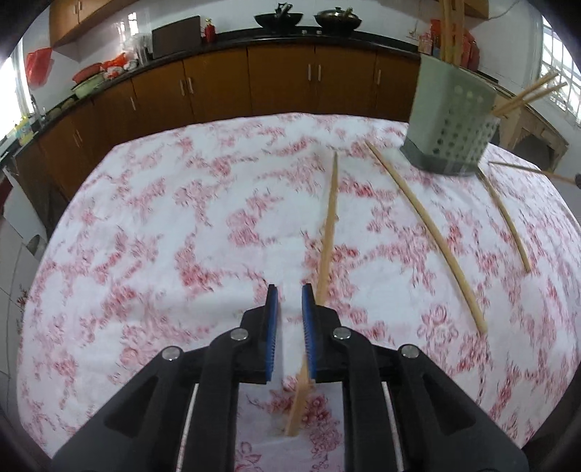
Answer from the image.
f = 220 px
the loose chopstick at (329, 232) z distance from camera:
17.7 centimeters
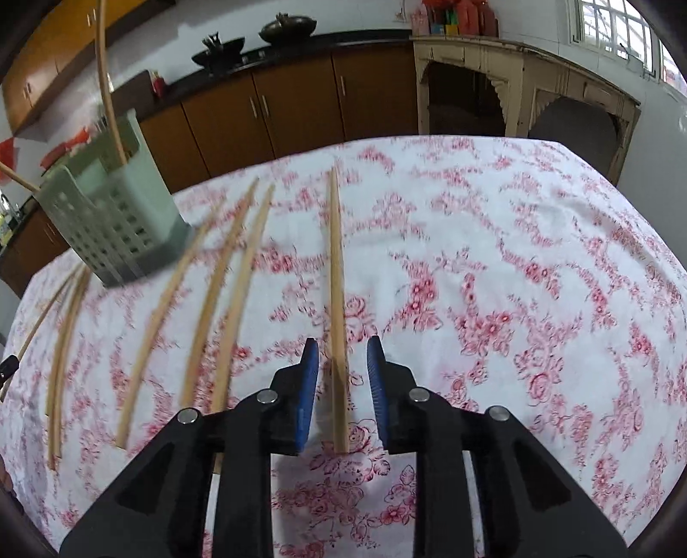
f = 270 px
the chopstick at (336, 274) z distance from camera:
18.0 centimeters
